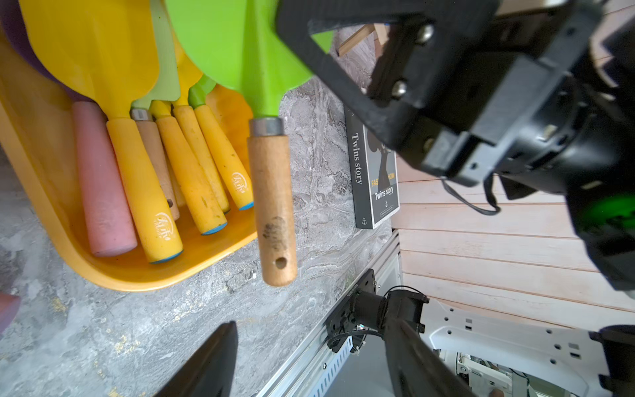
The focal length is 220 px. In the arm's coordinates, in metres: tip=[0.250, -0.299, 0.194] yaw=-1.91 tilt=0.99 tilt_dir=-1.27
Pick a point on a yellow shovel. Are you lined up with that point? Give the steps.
Yellow shovel: pixel (91, 39)
Where the gripper would land, going straight down: (193, 280)
Error right in the picture ≈ -0.059 m
Error up in the picture ≈ 0.147 m
Picture right, in the arm's axes = (cos(yaw), sin(yaw)) = (cos(-1.91), sin(-1.91)) = (-0.333, -0.943)
Picture up, in the arm's axes = (-sin(yaw), cos(yaw)) = (0.943, -0.333)
Move = error right * picture right + error up * picture up = -0.059 * (-0.333, -0.943) + 0.147 * (0.943, -0.333) = (0.158, 0.007) m
New position = tip + move = (0.250, -0.299) + (0.158, 0.007) = (0.408, -0.292) m
Distance to move = sqrt(0.158^2 + 0.007^2) = 0.158 m
Lined up (within 0.02 m)? 0.158 >= 0.02, so no
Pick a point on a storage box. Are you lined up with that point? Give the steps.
Storage box: pixel (371, 157)
Where the gripper would land, going straight down: (193, 280)
Error right in the picture ≈ 0.358 m
Error up in the picture ≈ 0.157 m
Picture right, in the arm's axes = (cos(yaw), sin(yaw)) = (cos(-1.91), sin(-1.91)) = (-0.333, -0.943)
Picture up, in the arm's axes = (-sin(yaw), cos(yaw)) = (0.943, -0.333)
Move = error right * picture right + error up * picture up = 0.358 * (-0.333, -0.943) + 0.157 * (0.943, -0.333) = (0.029, -0.390) m
New position = tip + move = (0.250, -0.299) + (0.029, -0.390) = (0.279, -0.689) m
Distance to move = sqrt(0.029^2 + (-0.390)^2) = 0.391 m
Lined up (within 0.02 m)? 0.391 >= 0.02, so no
